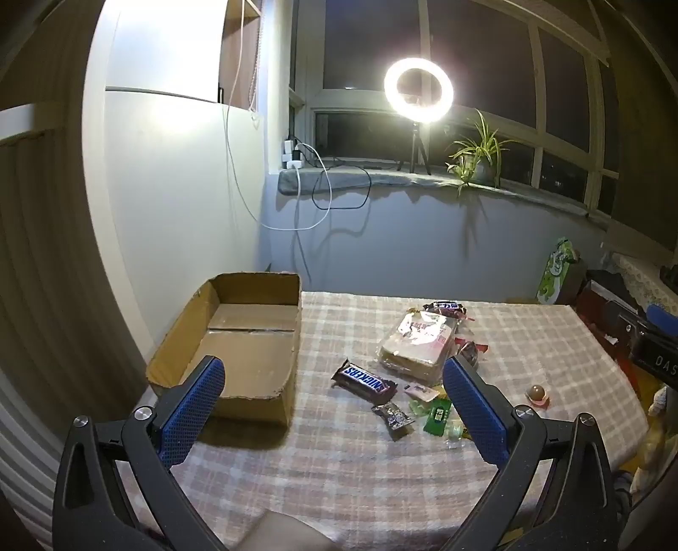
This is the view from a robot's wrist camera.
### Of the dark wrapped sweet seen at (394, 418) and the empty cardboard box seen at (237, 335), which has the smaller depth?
the dark wrapped sweet

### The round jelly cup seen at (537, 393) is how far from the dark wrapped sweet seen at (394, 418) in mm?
215 millimetres

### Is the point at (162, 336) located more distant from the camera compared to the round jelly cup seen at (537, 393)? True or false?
true

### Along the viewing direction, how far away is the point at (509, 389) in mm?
288 millimetres

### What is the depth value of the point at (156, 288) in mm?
325 millimetres

